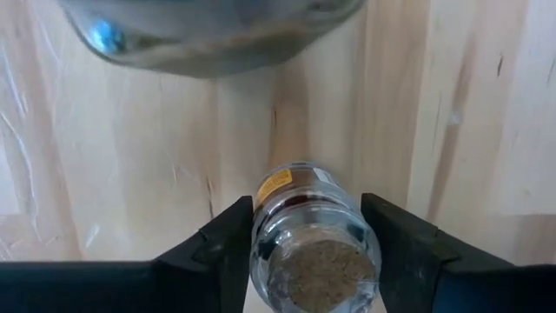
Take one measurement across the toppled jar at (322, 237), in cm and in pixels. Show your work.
Actual size ~ 3.6 cm
Edges: (253, 237), (375, 237)
Apparent size = 375 - 253 = 122 px
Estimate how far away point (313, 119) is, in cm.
13.0
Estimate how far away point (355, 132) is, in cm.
13.3
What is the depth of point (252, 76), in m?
0.122
